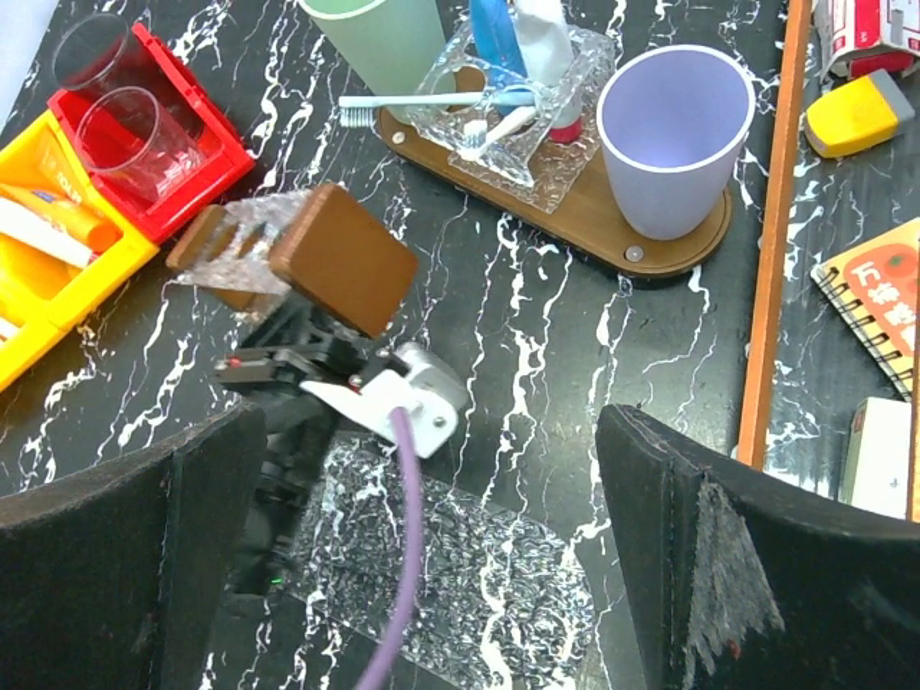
Say someone nudges the lilac cup @ <676, 111> straight toward the middle of the picture. Would it slide right or left? Answer: Left
Suppose the toothbrush @ <477, 140> stays put and the lilac cup @ <676, 111> gets nudged away from it. Seen from the camera, does the lilac cup @ <676, 111> slide left or right? Answer: Right
